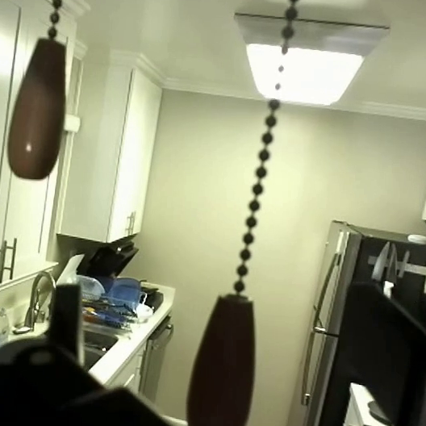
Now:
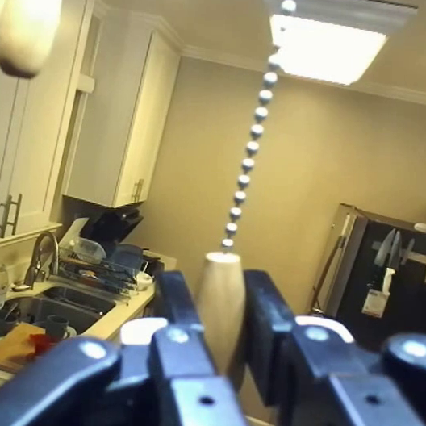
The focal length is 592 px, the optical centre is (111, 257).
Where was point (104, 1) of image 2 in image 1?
[83, 42]
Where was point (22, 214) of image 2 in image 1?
[18, 257]
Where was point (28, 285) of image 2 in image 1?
[29, 327]
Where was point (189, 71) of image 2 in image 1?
[171, 103]
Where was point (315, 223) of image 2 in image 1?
[309, 241]
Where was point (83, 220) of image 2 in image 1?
[79, 257]
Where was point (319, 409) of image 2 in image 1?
on the gripper
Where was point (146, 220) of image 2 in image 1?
[141, 252]
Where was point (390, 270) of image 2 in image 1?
[388, 284]
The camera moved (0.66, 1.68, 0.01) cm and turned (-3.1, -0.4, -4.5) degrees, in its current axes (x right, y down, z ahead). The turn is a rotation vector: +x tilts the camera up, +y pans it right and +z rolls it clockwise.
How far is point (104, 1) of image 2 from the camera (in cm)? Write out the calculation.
Same point in image 1: (83, 42)
Lens distortion: small
With the camera's turn undone = (83, 42) rotated by (3.1, 0.4, 4.5) degrees = (105, 4)
Disparity in y = 4 − 1 = 3 px, too small to triangulate
Estimated depth ≈ 314.5 cm
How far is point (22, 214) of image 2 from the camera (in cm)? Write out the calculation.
Same point in image 1: (18, 257)
Lens distortion: small
With the camera's turn undone = (18, 257) rotated by (3.1, 0.4, 4.5) degrees = (24, 218)
Disparity in y = 218 − 214 = 4 px, too small to triangulate
Estimated depth ≈ 226.0 cm
